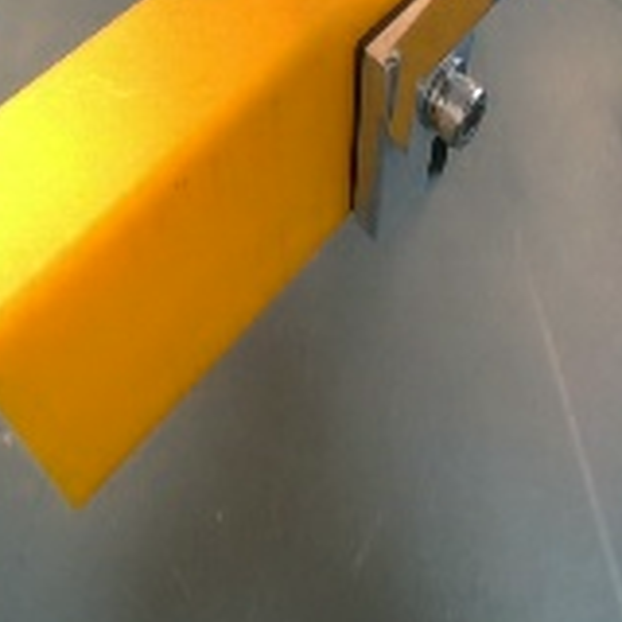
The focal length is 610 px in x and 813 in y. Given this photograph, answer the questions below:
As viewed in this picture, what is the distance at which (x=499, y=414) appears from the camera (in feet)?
0.678

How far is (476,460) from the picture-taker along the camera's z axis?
200 millimetres

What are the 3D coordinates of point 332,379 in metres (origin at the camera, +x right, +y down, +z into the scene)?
(0.007, 0.017, 0.212)

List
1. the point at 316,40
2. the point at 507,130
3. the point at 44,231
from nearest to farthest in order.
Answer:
the point at 44,231 < the point at 316,40 < the point at 507,130

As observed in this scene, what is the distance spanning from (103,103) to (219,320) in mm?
44

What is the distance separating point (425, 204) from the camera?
247 millimetres

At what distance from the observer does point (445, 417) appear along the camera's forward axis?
20.6 cm

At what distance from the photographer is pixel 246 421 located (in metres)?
0.205

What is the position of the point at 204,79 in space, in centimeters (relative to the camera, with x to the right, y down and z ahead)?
(-2.0, -3.3, 11.3)

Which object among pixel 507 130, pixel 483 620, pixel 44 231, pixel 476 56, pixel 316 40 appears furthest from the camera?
pixel 476 56

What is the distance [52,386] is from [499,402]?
15.0 cm

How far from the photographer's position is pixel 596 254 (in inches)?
9.30

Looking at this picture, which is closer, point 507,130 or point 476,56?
point 507,130

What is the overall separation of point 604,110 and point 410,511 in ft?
0.567

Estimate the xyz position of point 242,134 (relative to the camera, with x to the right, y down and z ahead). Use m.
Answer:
(-0.013, -0.025, 0.114)

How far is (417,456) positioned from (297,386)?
0.044 m

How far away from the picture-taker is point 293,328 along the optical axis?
0.221 metres

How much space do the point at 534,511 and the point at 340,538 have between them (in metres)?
0.061

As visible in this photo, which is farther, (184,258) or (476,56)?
(476,56)

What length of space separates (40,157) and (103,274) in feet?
0.065

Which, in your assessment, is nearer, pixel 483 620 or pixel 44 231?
pixel 44 231

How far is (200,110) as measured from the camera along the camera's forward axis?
4.32 inches

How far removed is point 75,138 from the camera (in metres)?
0.107
